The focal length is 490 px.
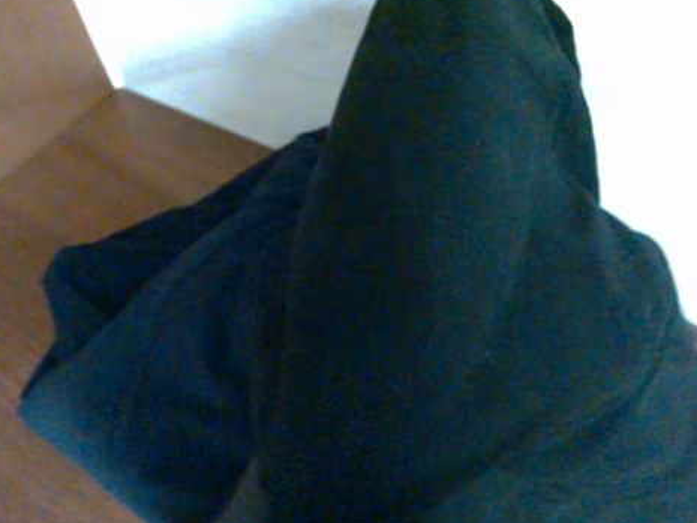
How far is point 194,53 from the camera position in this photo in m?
0.368

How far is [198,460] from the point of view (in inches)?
9.62

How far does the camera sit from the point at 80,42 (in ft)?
1.356

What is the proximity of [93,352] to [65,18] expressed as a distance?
0.990ft

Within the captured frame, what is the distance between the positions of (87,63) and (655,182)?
45.4 cm

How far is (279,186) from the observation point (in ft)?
1.082

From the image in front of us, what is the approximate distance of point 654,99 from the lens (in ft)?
0.744

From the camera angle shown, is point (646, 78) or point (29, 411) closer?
point (646, 78)

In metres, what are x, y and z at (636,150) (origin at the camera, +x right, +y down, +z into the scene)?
(0.143, -0.055, 0.249)

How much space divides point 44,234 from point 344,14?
0.913 feet

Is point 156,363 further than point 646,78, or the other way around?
point 156,363

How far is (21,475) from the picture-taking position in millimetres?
266

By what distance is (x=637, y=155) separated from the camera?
0.250 m

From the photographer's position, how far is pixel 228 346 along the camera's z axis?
0.892 ft

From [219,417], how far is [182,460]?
0.028 metres

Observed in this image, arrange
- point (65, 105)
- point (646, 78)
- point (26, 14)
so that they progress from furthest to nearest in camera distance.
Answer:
point (65, 105)
point (26, 14)
point (646, 78)

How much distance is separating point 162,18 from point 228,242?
0.190 metres

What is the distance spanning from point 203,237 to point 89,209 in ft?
0.445

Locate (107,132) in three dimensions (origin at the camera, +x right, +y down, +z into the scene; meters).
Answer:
(-0.221, -0.118, 0.430)

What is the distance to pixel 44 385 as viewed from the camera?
27.1 cm

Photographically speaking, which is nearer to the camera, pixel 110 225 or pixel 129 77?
pixel 110 225

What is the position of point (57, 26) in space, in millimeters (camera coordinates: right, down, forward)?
(-244, -197, 390)

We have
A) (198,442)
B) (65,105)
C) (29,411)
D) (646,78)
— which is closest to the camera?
(646,78)
